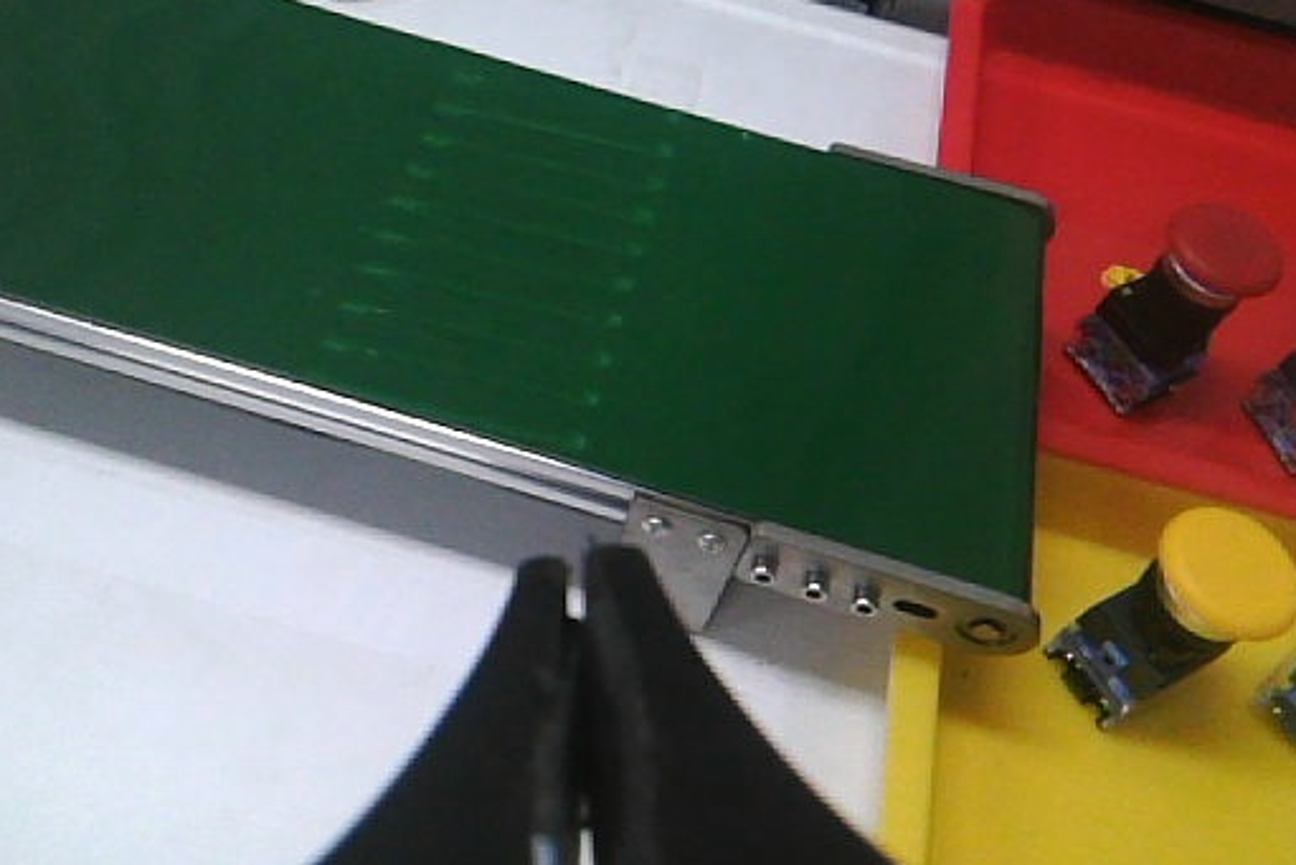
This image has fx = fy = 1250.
Q1. Which is the more faraway one, the red tray seen at [1129, 110] or the red button seen at [1221, 244]?
A1. The red tray.

Q2. how wide would u say the red button seen at [1221, 244] is
A2. Approximately 36 millimeters.

Q3. Estimate the distance between the camera and the yellow button seen at [1231, 579].
A3. Approximately 337 millimeters.

